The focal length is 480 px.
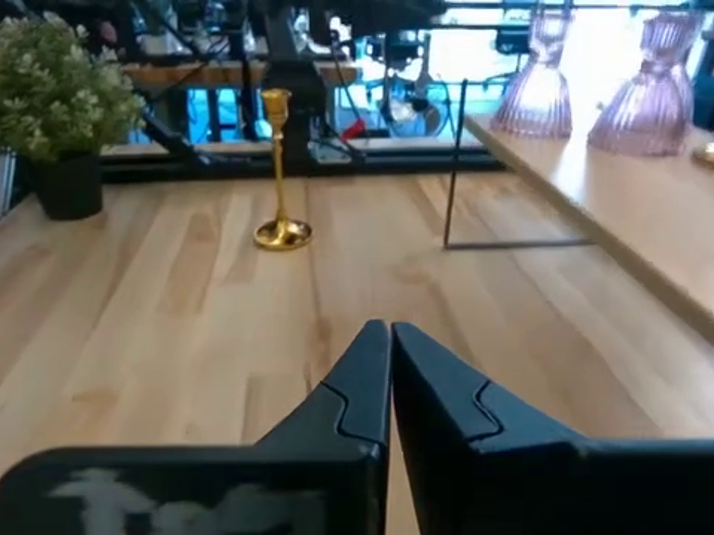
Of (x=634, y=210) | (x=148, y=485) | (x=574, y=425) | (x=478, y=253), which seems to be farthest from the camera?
(x=478, y=253)

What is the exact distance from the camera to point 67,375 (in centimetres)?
35.7

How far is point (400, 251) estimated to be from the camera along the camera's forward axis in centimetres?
52.9

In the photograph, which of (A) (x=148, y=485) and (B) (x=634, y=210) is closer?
(A) (x=148, y=485)

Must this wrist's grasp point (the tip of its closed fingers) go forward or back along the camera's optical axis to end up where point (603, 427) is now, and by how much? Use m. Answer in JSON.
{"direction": "forward", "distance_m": 0.214}

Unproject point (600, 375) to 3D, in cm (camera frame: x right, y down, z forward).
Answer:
(18.5, 8.2, 36.7)

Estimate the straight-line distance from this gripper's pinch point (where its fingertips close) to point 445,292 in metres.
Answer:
0.36

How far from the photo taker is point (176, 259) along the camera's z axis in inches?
19.89

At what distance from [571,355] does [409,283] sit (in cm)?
16.0

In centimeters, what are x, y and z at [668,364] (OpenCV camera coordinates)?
(24.4, 7.6, 37.7)

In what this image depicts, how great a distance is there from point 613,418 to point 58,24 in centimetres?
64.6

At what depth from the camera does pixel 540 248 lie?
541 millimetres

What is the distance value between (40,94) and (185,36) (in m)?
1.41

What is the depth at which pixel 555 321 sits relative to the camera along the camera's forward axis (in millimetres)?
423

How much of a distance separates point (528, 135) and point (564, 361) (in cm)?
18.4

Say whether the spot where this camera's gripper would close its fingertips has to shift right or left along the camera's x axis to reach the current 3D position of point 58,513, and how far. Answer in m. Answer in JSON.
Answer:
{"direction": "left", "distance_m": 0.031}

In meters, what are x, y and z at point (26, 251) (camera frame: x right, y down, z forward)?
(-0.357, -0.017, 0.515)

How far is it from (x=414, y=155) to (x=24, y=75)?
51.0 cm

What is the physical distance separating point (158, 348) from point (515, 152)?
315 millimetres

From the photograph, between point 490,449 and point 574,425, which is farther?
point 574,425

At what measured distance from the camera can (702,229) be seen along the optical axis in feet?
0.82

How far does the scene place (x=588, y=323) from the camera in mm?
422

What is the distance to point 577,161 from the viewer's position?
344 mm

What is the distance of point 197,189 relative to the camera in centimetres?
67.5

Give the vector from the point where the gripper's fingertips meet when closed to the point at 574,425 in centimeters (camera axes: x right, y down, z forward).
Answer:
(13.6, 8.8, 21.5)

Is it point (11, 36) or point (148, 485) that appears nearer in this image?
point (148, 485)

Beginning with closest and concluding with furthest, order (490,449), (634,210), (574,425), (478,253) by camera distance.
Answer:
1. (490,449)
2. (634,210)
3. (574,425)
4. (478,253)
